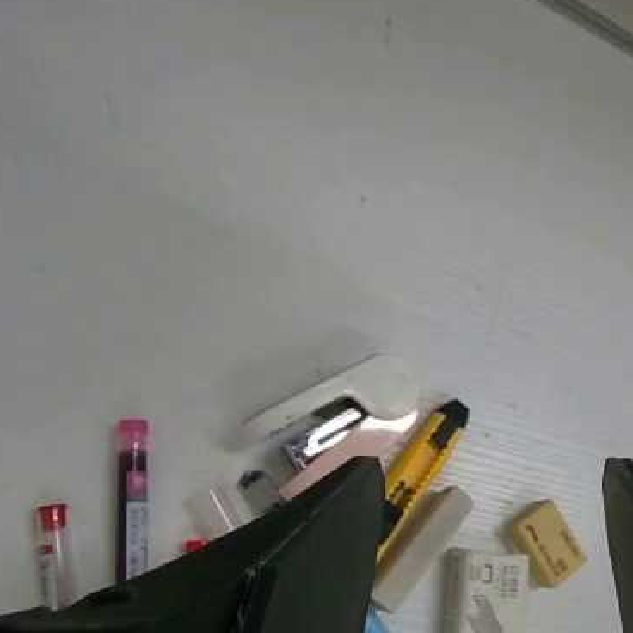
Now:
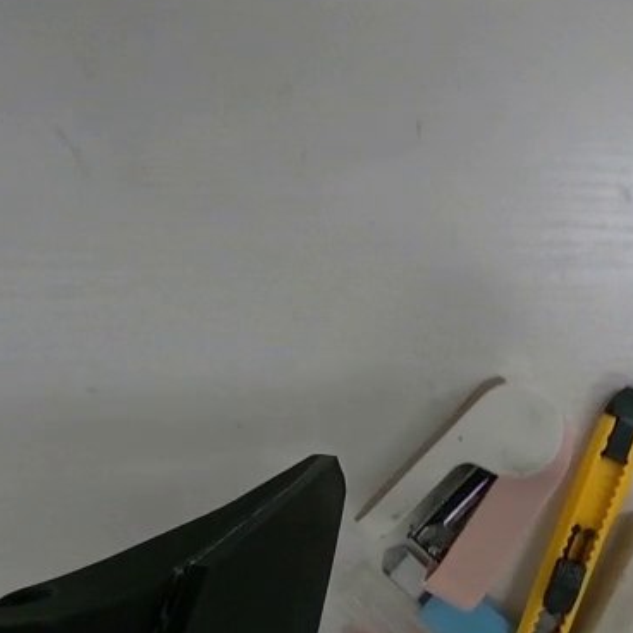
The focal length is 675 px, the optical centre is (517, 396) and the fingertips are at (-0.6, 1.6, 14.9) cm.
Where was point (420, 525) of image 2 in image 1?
[297, 437]
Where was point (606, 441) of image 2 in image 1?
[436, 428]
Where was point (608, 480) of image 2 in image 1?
[429, 457]
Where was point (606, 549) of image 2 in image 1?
[419, 504]
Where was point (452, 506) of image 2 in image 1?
[325, 430]
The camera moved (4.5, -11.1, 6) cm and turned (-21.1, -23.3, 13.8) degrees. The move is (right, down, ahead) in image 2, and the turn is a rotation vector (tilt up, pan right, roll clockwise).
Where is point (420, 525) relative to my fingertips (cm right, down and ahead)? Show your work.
Match in image 1: (297, 437)
Lens distortion: small
Corrected for the turn = (297, 437) rotated by (21.1, 23.3, -13.8) degrees = (562, 203)
Disparity in y = 203 - 525 = -322 px
Pixels from centre = 203 - 396 = -193 px
Depth = (focal length * move down - pixels from centre * move ahead) / disparity = (675 * (-11.1) - (-193) * 6) / (-322) = (-7492.5 - (-1158)) / (-322) = -6334.5 / (-322) = 19.7 cm
Right of the camera = (x - centre x) * depth / focal length = (420 - 517) * 19.7 / 675 = -2.8 cm
Down from the camera = (y - centre y) * depth / focal length = (525 - 396) * 19.7 / 675 = 3.8 cm
Offset = (right, down, depth) - fingertips = (-2.8, 3.8, 19.7) - (-0.6, 1.6, 14.9) = (-2.2, 2.2, 4.8) cm
Would the fingertips close on that exact spot? no
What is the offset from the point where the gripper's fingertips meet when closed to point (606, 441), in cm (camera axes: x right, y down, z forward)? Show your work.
Match in image 1: (436, 428)
Lens distortion: small
Corrected for the turn = (436, 428) rotated by (21.1, 23.3, -13.8) degrees = (698, 152)
Disparity in y = 152 - 441 = -289 px
Pixels from centre = 152 - 396 = -244 px
Depth = (focal length * move down - pixels from centre * move ahead) / disparity = (675 * (-11.1) - (-244) * 6) / (-289) = (-7492.5 - (-1464)) / (-289) = -6028.5 / (-289) = 20.9 cm
Right of the camera = (x - centre x) * depth / focal length = (606 - 517) * 20.9 / 675 = 2.8 cm
Down from the camera = (y - centre y) * depth / focal length = (441 - 396) * 20.9 / 675 = 1.4 cm
Offset = (right, down, depth) - fingertips = (2.8, 1.4, 20.9) - (-0.6, 1.6, 14.9) = (3.4, -0.2, 6.0) cm
Would the fingertips close on that exact spot? no
